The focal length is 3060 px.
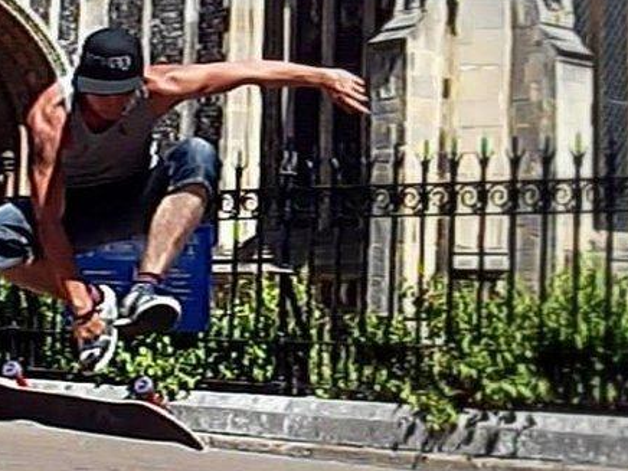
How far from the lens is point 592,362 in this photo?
1885 cm

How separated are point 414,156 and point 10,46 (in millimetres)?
11344

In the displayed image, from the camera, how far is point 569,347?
751 inches

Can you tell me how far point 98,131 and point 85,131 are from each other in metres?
0.07

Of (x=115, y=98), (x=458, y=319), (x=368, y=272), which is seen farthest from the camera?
(x=368, y=272)

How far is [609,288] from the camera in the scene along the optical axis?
745 inches

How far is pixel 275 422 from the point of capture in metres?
20.5

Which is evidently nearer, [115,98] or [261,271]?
[115,98]

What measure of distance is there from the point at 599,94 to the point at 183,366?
8169 millimetres

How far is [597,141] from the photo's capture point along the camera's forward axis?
2776 cm

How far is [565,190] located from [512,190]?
508 mm

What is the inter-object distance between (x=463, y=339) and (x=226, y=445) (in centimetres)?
197

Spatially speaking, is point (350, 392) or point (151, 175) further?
point (350, 392)

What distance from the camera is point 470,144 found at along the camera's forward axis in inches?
1038

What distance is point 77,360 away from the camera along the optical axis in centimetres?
2347

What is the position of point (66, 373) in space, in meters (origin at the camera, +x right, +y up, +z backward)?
(-1.92, -1.07, -23.68)

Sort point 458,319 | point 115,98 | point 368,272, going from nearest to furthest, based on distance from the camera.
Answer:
point 115,98 → point 458,319 → point 368,272

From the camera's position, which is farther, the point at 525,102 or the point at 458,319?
the point at 525,102

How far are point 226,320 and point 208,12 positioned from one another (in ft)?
33.6

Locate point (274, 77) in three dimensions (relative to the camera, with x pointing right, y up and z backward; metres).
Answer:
(-0.22, 0.87, -16.87)

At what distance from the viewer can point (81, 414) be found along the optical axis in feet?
69.4

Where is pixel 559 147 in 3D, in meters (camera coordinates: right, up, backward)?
(2.05, 0.73, -25.48)

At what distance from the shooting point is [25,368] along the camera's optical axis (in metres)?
24.3
